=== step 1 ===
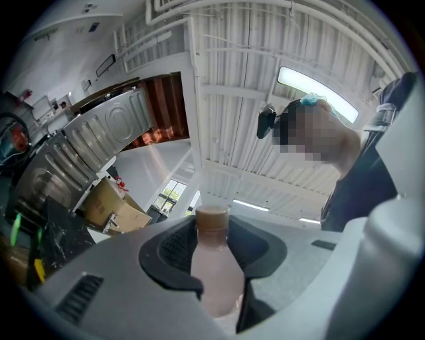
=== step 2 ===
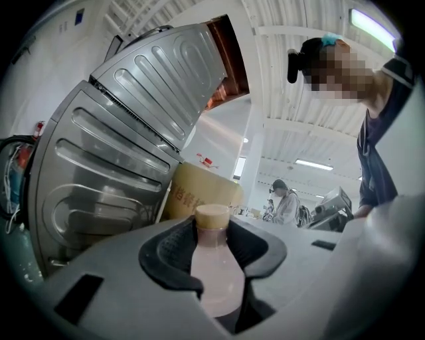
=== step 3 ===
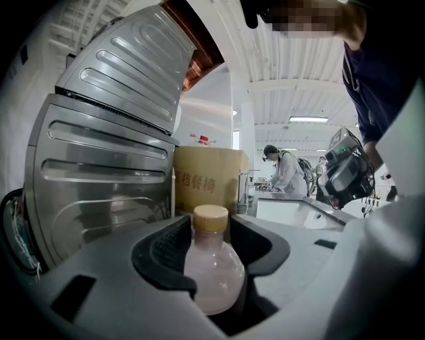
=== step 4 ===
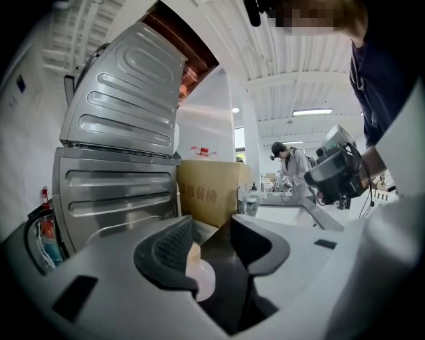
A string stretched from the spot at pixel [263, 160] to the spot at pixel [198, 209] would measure 5.43 meters.
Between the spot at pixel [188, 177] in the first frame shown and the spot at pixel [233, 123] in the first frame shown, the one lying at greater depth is the spot at pixel [188, 177] in the first frame shown.
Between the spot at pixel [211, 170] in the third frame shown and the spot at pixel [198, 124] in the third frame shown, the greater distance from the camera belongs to the spot at pixel [198, 124] in the third frame shown.
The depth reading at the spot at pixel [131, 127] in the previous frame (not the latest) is 0.26 meters.
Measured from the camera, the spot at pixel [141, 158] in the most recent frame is 0.35 meters away.
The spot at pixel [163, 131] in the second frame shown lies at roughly 0.38 meters from the camera.
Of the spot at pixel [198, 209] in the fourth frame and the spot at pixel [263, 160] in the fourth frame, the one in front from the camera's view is the spot at pixel [198, 209] in the fourth frame.
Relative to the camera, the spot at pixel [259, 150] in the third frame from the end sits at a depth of 2.10 meters.
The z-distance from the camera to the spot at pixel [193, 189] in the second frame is 0.64 meters.
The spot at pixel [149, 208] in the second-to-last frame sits 0.33 meters from the camera.
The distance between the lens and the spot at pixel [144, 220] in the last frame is 0.34 meters.
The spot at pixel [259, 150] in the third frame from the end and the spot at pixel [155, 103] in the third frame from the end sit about 2.19 meters from each other.
